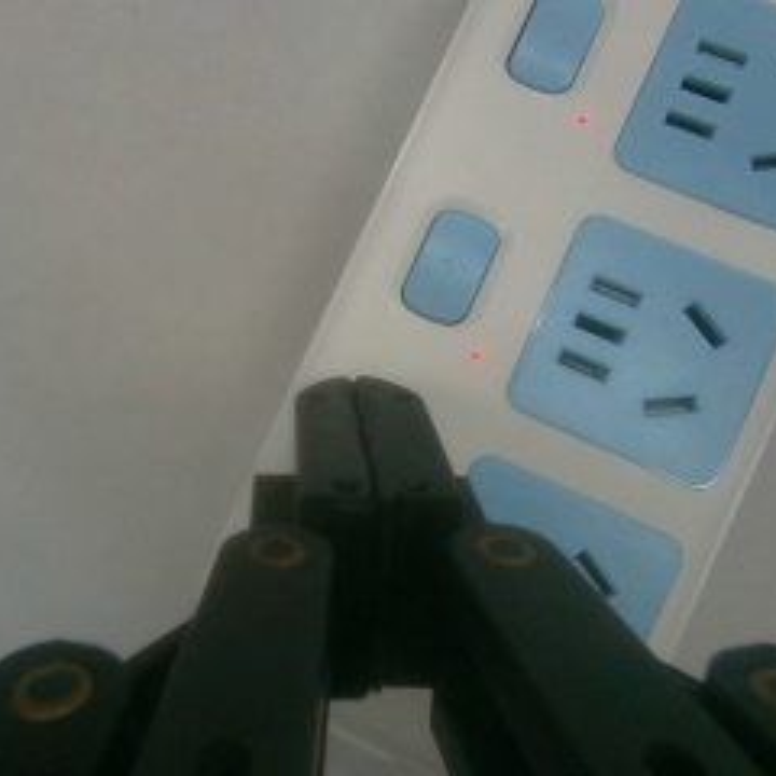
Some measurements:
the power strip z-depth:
11.2 cm.
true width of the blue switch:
1.2 cm.
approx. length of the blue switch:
1.8 cm.
